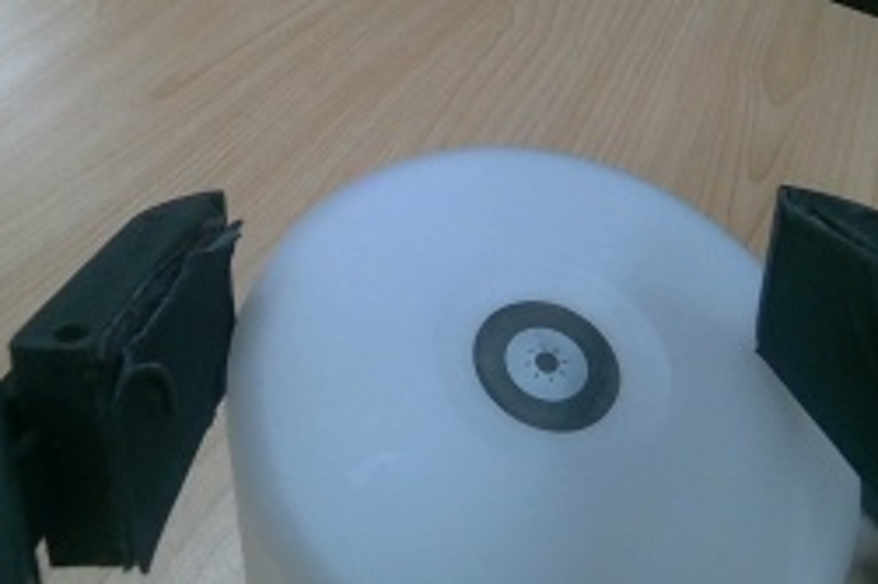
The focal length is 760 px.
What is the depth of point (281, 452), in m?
0.081
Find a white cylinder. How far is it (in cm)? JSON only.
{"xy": [526, 445], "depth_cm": 8.3}
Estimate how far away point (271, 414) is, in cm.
8.4
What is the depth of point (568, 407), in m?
0.086
